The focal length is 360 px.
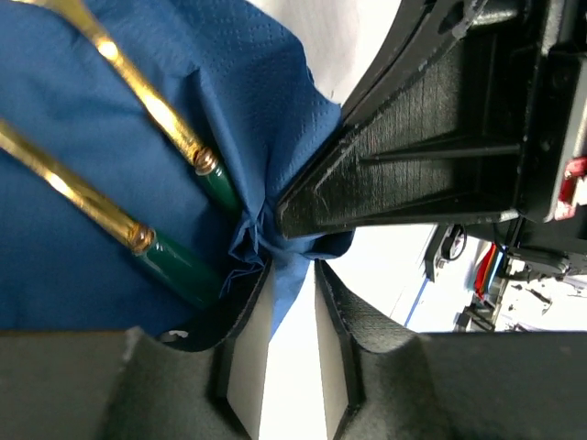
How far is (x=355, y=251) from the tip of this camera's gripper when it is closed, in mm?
109

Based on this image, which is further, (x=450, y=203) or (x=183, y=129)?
(x=450, y=203)

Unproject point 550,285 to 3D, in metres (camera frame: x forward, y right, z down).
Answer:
(3.270, 2.347, 0.549)

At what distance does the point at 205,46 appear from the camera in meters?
0.101

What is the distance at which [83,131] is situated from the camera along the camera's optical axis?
0.086 m

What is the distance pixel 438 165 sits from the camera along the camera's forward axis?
0.124 m

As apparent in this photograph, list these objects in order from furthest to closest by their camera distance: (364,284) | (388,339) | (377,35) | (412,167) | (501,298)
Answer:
(501,298) → (364,284) → (377,35) → (412,167) → (388,339)

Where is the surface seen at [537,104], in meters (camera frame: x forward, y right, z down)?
(0.106, 0.072, -0.036)

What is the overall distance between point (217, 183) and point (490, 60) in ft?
0.308

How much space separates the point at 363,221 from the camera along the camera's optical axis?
127mm

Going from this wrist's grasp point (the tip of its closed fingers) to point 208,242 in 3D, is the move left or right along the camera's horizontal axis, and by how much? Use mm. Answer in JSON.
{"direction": "left", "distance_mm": 30}

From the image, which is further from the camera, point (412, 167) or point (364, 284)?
point (364, 284)

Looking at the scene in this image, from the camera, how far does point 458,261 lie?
600 mm

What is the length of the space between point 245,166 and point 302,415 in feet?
0.677

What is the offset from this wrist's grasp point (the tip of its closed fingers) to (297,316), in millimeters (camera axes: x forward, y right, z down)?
(56, 3, 35)

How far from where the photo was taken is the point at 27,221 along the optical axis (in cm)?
8.1

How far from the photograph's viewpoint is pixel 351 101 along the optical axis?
0.418 ft

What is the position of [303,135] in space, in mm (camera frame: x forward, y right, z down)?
(109, 2, -27)

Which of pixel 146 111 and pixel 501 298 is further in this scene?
pixel 501 298

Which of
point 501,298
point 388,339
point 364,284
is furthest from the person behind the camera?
point 501,298

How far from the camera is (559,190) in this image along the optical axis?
4.35 inches

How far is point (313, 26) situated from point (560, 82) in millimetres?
90

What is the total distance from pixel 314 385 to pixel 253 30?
0.752ft

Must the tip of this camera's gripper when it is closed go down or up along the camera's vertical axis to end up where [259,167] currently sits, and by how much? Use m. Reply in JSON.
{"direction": "up", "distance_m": 0.037}

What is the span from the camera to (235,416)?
0.071 m

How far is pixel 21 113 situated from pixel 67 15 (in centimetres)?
2.3

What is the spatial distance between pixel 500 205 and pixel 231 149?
0.305 ft
